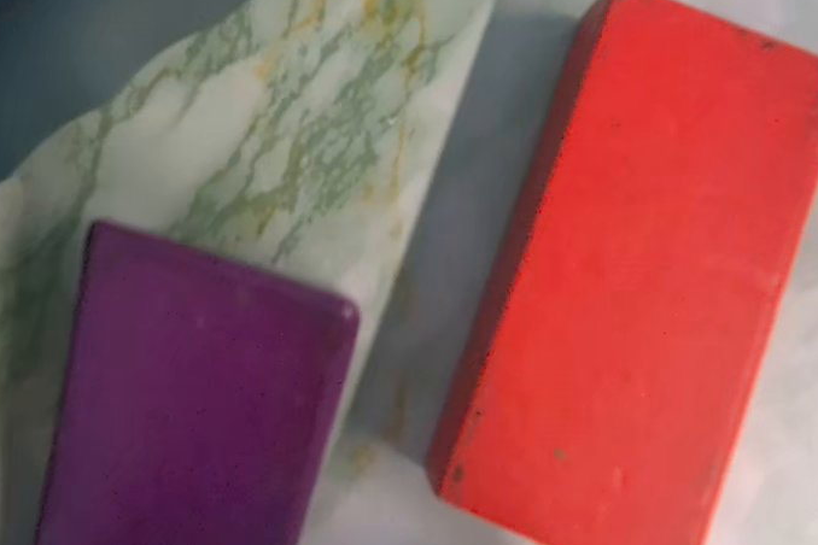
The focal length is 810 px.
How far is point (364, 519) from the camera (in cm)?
10.4
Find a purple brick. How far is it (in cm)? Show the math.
Pixel: (211, 351)
Endpoints: (48, 474), (297, 540)
Apparent size = √((297 − 48)² + (540 − 474)²) = 258 px
Physical size ≈ 2.9 cm
Depth = focal length × physical size ÷ apparent size = 810 × 2.9 ÷ 258 = 9.1 cm
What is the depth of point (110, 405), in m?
0.090
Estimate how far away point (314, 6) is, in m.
0.109
